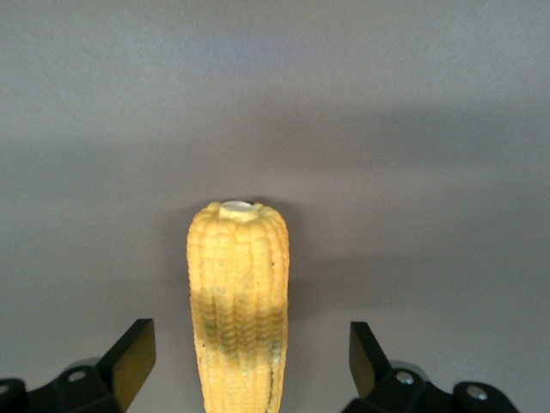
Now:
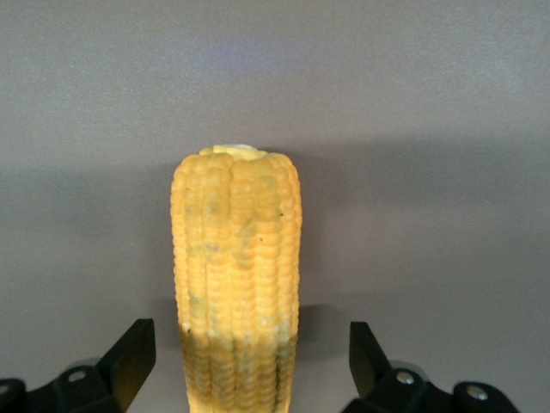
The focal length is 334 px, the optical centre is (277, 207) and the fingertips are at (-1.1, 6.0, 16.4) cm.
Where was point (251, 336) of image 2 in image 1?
[251, 351]
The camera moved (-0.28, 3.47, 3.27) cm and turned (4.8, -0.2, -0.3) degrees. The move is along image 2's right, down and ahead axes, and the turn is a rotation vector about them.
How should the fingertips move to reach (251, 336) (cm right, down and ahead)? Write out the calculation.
In image 1: (251, 351)
Lens distortion: small
Without the rotation = (251, 351) rotated by (-4.8, 0.2, 0.3) degrees = (250, 385)
Disparity in y = 385 - 336 = 49 px
Pixels from centre = 385 - 207 = 178 px
Depth = (focal length * move down - pixels from centre * move ahead) / disparity = (334 * 3.47 - 178 * 3.27) / 49 = (1158.98 - 582.06) / 49 = 576.92 / 49 = 11.8 cm
Right of the camera = (x - centre x) * depth / focal length = (251 - 277) * 11.8 / 334 = -0.9 cm
Down from the camera = (y - centre y) * depth / focal length = (336 - 207) * 11.8 / 334 = 4.6 cm
Offset = (right, down, depth) - fingertips = (-0.9, 4.6, 11.8) - (-1.1, 6.0, 16.4) = (0.2, -1.4, -4.6) cm
Between the fingers? no
